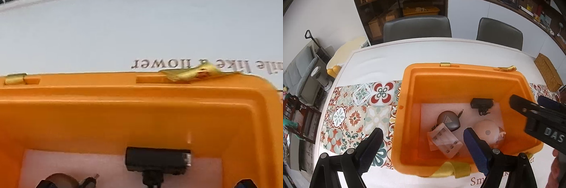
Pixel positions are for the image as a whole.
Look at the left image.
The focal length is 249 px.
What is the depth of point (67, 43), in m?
0.418
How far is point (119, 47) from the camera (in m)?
0.399
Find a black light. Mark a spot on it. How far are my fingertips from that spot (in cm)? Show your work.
Where the fingertips would meet: pixel (148, 184), depth ≈ 12.9 cm
Black light: pixel (157, 160), depth ≈ 25.5 cm
Ahead = object depth − fingertip depth = 25.5 − 12.9 = 12.6 cm
Right of the fingertips ≈ 1.1 cm
Down from the fingertips ≈ 1.0 cm
Straight-line distance = √(ahead² + right² + down²) = √(12.6² + 1.1² + 1.0²) = 12.7 cm
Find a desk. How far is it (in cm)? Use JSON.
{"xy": [101, 32], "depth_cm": 42.3}
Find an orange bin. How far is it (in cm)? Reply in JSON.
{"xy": [101, 116], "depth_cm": 21.0}
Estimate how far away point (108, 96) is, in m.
0.190
